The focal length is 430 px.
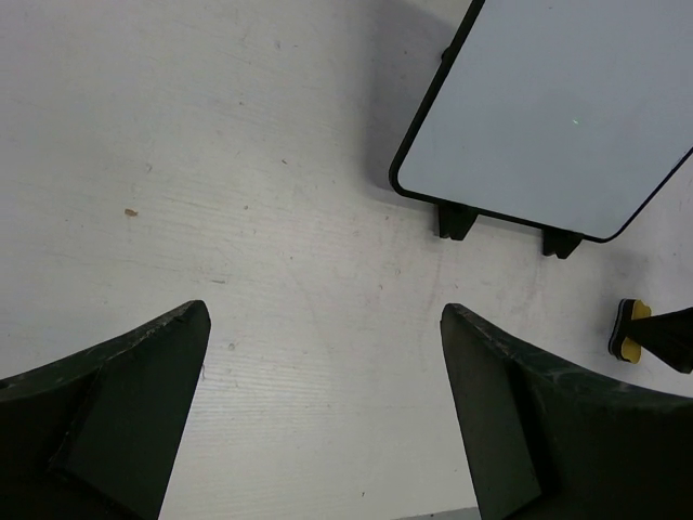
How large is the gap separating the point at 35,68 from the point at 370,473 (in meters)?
0.352

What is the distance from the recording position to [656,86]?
1.095 feet

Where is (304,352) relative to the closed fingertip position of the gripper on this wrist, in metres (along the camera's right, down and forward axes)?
(-0.019, 0.048, 0.160)

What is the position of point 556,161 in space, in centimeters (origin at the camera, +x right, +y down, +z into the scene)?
(18.1, -8.5, 35.1)

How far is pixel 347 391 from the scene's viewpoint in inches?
12.86

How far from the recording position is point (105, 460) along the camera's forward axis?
86 mm

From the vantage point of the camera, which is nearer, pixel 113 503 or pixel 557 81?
pixel 113 503

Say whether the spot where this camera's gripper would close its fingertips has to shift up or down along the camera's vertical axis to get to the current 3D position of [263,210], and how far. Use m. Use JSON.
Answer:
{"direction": "up", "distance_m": 0.053}

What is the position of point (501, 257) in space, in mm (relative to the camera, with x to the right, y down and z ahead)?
(157, -7, 407)

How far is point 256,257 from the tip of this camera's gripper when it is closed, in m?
0.152

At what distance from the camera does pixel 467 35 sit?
0.255 metres

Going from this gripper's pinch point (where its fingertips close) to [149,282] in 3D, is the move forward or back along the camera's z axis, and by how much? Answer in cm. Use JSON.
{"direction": "forward", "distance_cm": 11.0}

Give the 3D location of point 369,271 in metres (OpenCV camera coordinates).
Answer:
(0.025, 0.006, 0.335)

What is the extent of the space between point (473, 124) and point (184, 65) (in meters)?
0.197

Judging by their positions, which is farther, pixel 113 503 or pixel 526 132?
pixel 526 132

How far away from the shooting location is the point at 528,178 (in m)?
0.352

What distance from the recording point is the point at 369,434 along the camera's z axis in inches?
13.28

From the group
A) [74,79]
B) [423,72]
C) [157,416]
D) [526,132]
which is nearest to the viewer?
[157,416]

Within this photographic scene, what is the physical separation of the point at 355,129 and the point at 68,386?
28.7cm

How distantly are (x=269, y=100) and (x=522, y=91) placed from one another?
0.579 feet

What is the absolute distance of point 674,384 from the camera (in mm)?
573

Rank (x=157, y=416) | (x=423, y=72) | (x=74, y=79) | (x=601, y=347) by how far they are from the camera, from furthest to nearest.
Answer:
(x=601, y=347) > (x=423, y=72) > (x=74, y=79) > (x=157, y=416)

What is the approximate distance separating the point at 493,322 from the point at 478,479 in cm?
31.3

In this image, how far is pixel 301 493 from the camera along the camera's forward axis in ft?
1.015

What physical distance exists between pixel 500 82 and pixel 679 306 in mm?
498

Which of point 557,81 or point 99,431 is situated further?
point 557,81

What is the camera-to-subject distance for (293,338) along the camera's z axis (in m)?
0.305
